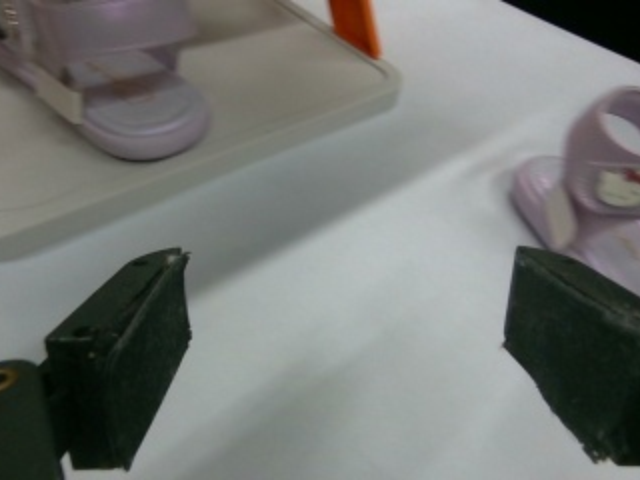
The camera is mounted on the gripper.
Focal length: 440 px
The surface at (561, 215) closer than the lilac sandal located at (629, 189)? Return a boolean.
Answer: False
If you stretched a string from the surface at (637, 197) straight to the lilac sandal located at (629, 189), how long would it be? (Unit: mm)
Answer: 4
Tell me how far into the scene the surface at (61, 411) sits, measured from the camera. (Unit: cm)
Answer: 6
